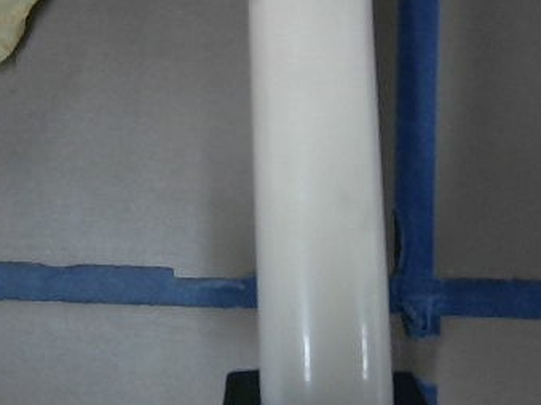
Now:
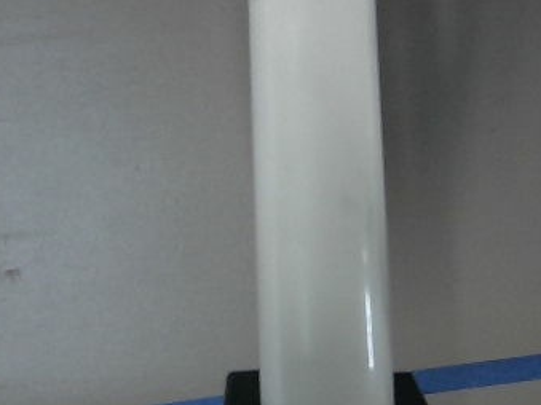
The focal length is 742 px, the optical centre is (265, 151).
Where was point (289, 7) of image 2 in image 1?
moved
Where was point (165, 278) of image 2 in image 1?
out of view
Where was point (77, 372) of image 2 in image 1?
out of view
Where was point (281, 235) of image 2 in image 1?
moved
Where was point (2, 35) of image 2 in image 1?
out of view
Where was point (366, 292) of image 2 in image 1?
moved
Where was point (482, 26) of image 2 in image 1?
out of view
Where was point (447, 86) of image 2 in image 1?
out of view
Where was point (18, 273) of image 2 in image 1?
out of view
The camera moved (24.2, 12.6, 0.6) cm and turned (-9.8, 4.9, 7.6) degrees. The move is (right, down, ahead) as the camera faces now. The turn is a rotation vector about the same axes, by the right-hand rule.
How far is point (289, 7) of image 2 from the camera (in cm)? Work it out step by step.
Match in image 1: it moved, so can't triangulate
Estimated depth: about 12.4 cm
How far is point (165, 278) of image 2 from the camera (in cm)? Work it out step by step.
Match in image 1: out of view, so can't triangulate
Estimated depth: about 23.9 cm
